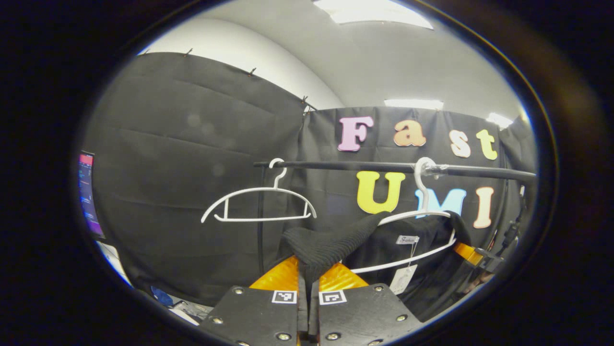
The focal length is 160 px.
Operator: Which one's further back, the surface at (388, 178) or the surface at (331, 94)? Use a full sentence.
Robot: Between the surface at (388, 178) and the surface at (331, 94), the object deeper in the scene is the surface at (331, 94).
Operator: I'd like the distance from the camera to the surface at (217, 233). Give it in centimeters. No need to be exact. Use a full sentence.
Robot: The image puts the surface at (217, 233) at a depth of 77 centimetres.
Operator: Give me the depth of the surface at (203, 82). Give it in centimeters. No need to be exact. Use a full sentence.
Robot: From where the picture was taken, the surface at (203, 82) is about 61 centimetres away.
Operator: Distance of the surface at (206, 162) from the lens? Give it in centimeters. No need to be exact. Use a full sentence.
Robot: The camera is separated from the surface at (206, 162) by 73 centimetres.
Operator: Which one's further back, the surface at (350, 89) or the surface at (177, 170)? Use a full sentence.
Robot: Between the surface at (350, 89) and the surface at (177, 170), the greater distance from the camera belongs to the surface at (350, 89).
